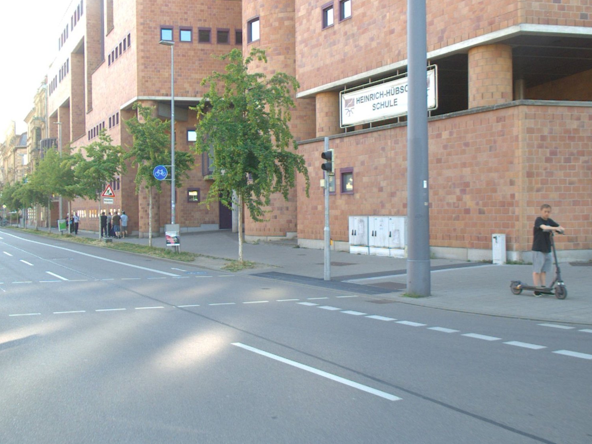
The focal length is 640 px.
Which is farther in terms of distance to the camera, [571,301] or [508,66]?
[508,66]

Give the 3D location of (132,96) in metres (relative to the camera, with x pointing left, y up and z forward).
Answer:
(10.56, 7.73, 40.82)

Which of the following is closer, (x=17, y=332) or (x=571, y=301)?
(x=17, y=332)

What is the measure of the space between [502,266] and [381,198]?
20.4ft

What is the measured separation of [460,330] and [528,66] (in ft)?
51.3

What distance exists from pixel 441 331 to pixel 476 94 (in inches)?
498

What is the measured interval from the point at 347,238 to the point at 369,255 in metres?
1.91

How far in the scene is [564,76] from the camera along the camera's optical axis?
2445 cm

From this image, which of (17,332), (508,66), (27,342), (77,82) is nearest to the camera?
(27,342)

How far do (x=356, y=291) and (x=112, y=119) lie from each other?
1413 inches

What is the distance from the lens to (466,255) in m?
20.5

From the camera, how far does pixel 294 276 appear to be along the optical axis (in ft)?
61.0

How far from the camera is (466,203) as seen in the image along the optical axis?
2042 centimetres

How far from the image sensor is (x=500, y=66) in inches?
787

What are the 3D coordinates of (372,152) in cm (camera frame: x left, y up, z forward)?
(-289, 250, 2431)

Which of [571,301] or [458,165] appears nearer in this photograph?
[571,301]

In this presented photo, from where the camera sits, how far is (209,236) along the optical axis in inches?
1681

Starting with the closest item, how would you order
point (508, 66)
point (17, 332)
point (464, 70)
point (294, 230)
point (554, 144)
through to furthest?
point (17, 332), point (554, 144), point (508, 66), point (464, 70), point (294, 230)

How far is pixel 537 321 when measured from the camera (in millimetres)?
11034

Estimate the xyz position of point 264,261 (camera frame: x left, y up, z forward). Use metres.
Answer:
(1.22, -1.42, 24.50)

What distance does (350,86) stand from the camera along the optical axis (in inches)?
1001

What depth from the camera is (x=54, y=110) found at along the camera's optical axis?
72.7 metres

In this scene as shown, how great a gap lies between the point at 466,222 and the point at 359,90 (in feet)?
24.4
